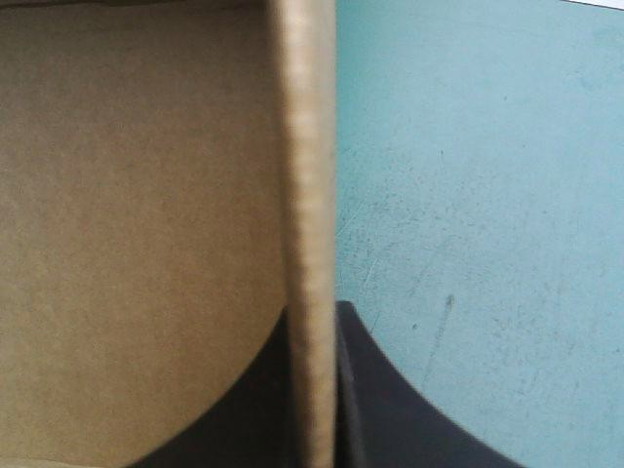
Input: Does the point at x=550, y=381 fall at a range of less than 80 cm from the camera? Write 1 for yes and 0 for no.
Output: 1
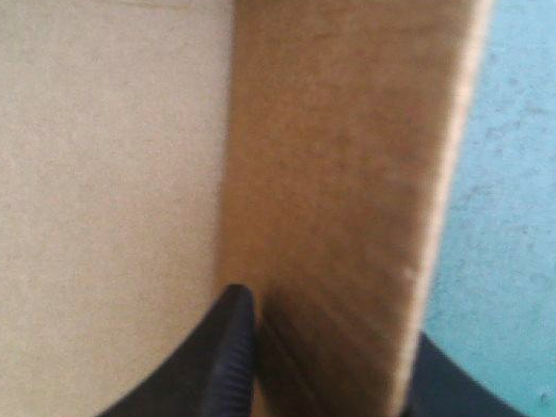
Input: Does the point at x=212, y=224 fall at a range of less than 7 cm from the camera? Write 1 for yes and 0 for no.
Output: 0
